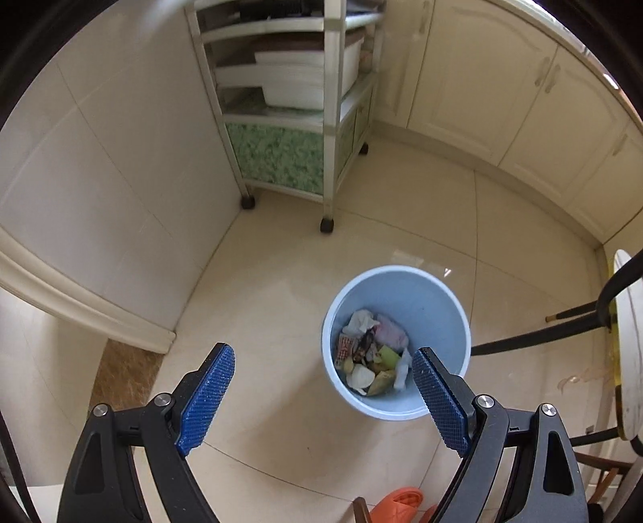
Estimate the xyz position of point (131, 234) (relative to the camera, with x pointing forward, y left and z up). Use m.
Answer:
(0.438, 0.434, 0.107)

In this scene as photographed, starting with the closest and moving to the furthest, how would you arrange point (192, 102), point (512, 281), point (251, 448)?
point (192, 102) < point (251, 448) < point (512, 281)

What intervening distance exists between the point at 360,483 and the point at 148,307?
0.748 m

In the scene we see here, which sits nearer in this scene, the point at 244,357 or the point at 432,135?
the point at 244,357

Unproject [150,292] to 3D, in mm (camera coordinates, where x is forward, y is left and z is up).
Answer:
(546, 456, -27)

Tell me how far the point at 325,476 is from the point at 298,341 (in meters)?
0.397

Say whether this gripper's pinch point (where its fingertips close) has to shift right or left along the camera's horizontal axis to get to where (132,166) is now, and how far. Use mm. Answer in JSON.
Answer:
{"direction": "left", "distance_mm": 397}

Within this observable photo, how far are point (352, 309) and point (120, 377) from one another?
81.9 cm

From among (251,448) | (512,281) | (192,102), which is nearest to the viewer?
(192,102)

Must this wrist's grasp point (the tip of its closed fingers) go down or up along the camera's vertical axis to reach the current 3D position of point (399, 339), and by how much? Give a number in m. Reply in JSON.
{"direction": "down", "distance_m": 0.099}

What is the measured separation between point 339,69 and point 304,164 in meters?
0.310

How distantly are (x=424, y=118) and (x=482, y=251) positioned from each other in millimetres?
603

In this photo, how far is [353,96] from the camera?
57.4cm

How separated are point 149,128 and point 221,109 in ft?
0.783

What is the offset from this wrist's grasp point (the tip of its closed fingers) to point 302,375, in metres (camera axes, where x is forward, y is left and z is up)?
(0.516, 0.057, -0.216)

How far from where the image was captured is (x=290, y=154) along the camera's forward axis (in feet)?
2.094

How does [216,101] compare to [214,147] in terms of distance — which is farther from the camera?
[214,147]

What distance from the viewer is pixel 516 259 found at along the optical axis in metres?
0.779

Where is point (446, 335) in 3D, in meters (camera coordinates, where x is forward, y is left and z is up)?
(0.457, -0.247, -0.107)

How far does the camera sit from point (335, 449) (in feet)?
1.857

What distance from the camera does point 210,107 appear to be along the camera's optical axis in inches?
19.73

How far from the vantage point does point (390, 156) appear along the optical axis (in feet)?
3.137

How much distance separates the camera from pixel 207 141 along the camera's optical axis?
0.560 metres

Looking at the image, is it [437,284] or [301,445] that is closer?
[437,284]

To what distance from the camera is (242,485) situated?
1.689 feet

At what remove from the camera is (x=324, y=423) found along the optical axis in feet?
1.956

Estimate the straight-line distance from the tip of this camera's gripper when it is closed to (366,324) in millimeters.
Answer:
449
